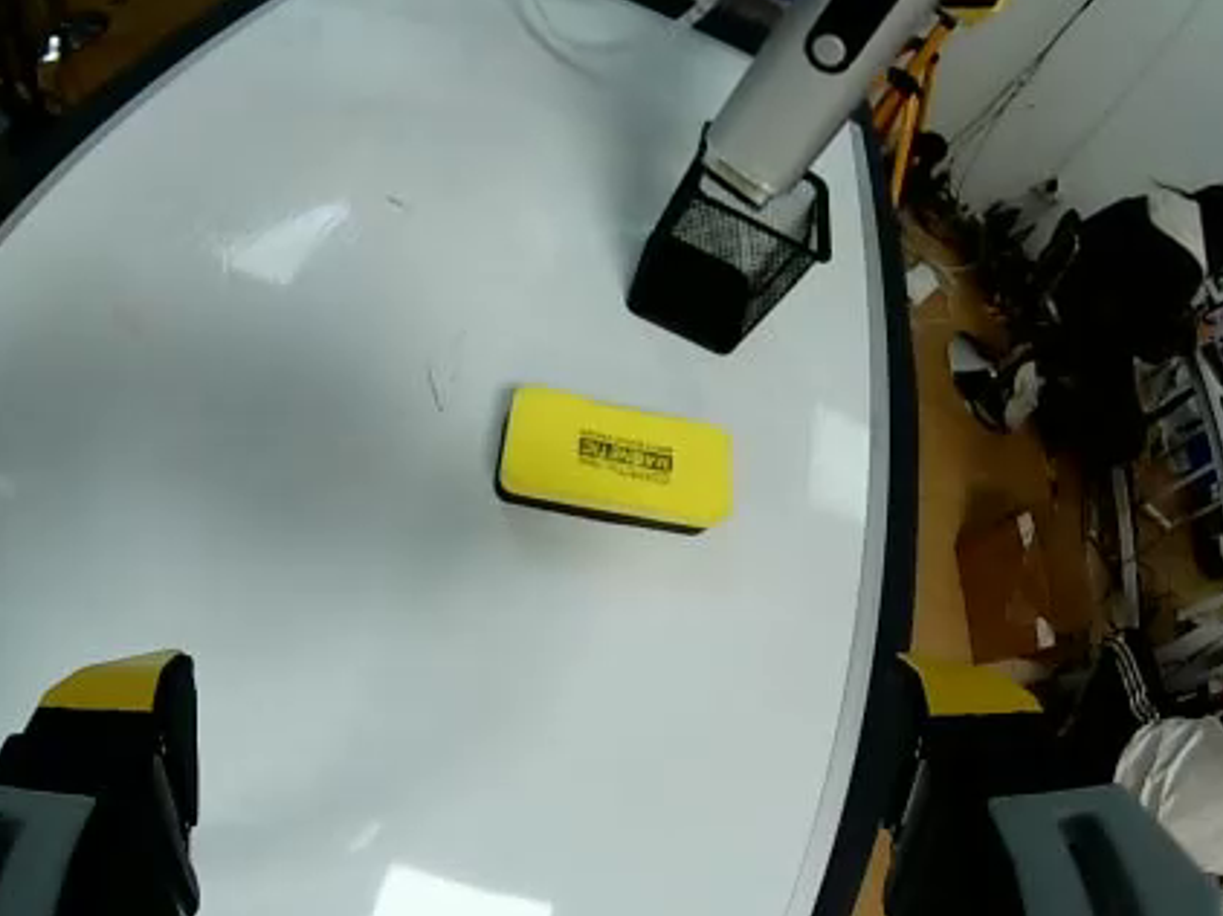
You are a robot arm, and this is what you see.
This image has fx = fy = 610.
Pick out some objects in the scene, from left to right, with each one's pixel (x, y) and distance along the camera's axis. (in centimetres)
yellow whiteboard eraser: [560, 450]; 27.4 cm
black mesh pen holder: [714, 265]; 30.6 cm
cardboard box: [1004, 569]; 112.3 cm

